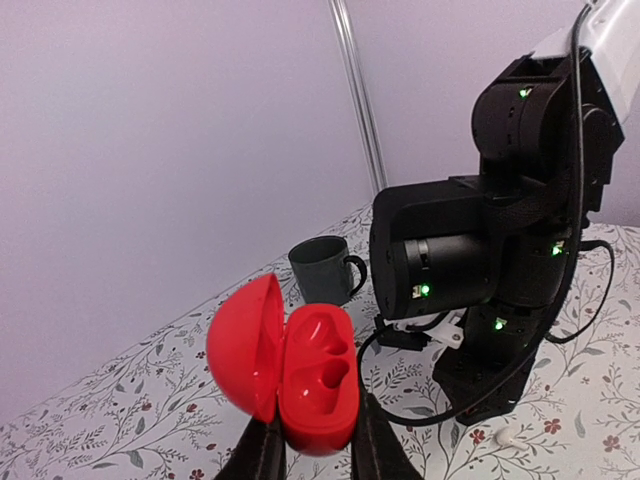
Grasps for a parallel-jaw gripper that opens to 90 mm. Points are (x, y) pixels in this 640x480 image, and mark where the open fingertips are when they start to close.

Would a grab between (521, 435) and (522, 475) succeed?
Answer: No

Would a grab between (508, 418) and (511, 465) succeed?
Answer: Yes

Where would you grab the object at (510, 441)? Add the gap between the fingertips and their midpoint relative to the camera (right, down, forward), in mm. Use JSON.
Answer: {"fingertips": [[509, 420], [510, 461]], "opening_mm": 45, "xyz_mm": [171, 182, 232]}

